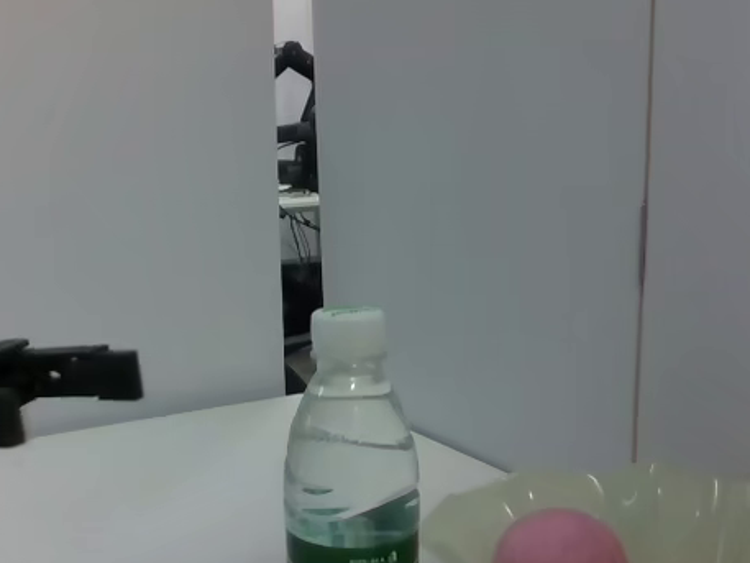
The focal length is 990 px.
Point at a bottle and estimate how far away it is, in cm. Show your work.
Pixel: (352, 519)
Edges: (284, 512), (419, 512)
Apparent span = 419 - 284 = 135 px
Real span ~ 5.7 cm
Depth = focal length * real span / apparent span = 990 * 5.7 / 135 = 41.8 cm
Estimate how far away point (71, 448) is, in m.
0.822
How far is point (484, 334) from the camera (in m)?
0.728
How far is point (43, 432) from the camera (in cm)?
86.6
